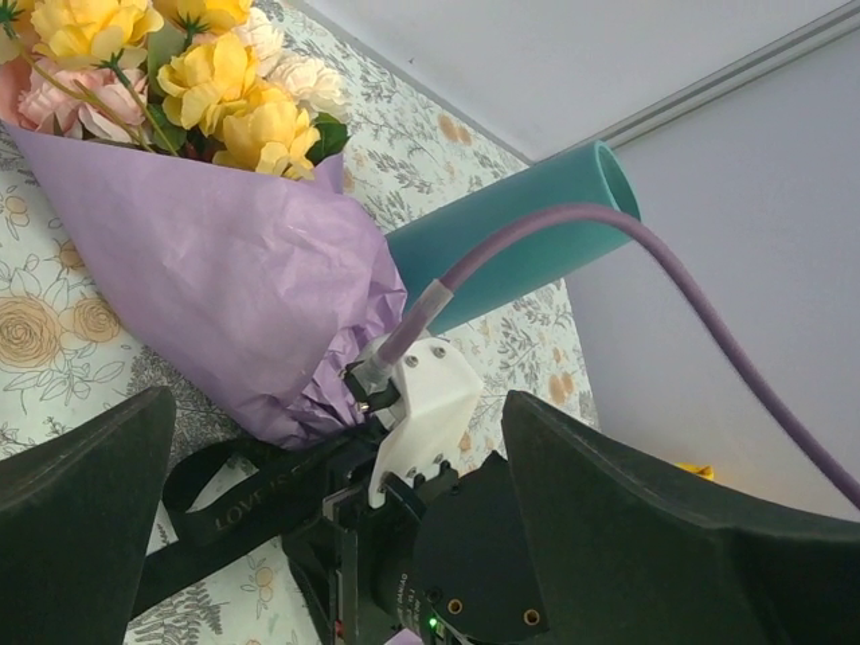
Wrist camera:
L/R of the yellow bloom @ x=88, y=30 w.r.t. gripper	left
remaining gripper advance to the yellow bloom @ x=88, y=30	20.9cm
